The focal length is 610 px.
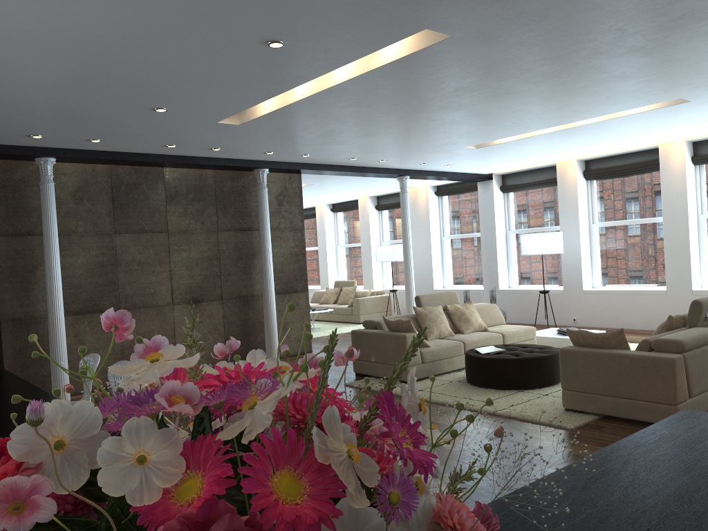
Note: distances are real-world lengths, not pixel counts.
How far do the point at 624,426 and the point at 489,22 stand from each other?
334 centimetres

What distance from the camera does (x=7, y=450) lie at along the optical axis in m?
0.43

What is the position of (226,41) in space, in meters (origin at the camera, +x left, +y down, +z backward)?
(0.85, -1.49, -4.08)

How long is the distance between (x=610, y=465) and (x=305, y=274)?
8.42m

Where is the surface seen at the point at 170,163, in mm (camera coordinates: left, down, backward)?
(2427, -1349, -8108)

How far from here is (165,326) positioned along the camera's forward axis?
838 cm

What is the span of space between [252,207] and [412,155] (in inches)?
100

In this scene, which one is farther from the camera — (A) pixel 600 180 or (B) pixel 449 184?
(B) pixel 449 184

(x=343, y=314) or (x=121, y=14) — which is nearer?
(x=121, y=14)

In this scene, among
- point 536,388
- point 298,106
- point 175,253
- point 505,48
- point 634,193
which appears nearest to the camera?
point 505,48

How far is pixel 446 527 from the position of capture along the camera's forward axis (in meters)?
0.48

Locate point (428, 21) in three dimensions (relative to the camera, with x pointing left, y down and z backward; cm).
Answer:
(-48, -157, -395)

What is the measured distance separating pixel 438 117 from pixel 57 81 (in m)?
3.84

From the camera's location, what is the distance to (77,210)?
7.70 m

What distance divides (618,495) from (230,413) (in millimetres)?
1059

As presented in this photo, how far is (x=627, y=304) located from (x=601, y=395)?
5735mm

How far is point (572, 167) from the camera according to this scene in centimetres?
1098

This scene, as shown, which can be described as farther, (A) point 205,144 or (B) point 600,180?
(B) point 600,180

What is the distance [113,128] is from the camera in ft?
20.9

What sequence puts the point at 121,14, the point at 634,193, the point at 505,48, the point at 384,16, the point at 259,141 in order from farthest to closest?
1. the point at 634,193
2. the point at 259,141
3. the point at 505,48
4. the point at 384,16
5. the point at 121,14

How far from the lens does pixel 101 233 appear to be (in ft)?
25.8

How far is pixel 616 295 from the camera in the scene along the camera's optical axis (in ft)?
34.4

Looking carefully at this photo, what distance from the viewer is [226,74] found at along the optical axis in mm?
4780
